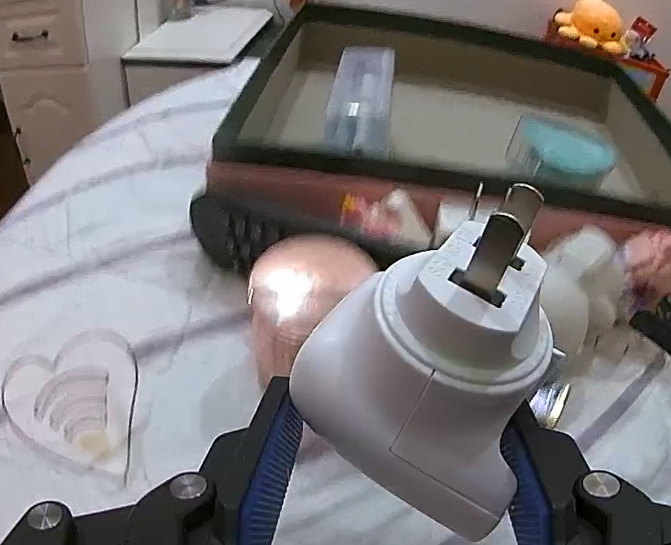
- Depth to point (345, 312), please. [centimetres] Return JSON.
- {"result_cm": 10.2}
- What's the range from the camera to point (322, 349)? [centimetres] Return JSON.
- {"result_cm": 9.9}
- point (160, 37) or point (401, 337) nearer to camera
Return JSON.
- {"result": "point (401, 337)"}
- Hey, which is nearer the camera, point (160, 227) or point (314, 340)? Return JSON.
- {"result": "point (314, 340)"}
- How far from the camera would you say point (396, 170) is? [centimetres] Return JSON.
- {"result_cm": 21.3}
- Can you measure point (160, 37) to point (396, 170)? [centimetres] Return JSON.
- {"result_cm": 120.1}
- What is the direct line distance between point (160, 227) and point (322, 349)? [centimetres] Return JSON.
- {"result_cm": 18.0}
